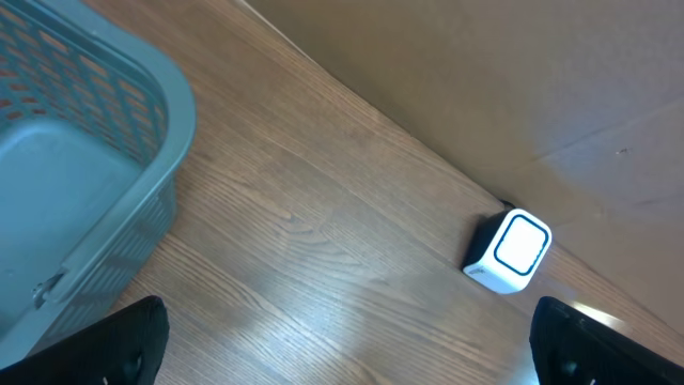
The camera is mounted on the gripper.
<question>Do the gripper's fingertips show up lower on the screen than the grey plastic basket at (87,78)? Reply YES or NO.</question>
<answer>YES</answer>
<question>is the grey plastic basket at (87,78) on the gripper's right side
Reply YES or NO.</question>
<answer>NO</answer>
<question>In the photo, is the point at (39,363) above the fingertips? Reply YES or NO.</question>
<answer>NO</answer>
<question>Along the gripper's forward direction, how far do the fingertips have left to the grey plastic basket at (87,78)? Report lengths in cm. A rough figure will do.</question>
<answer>25 centimetres</answer>
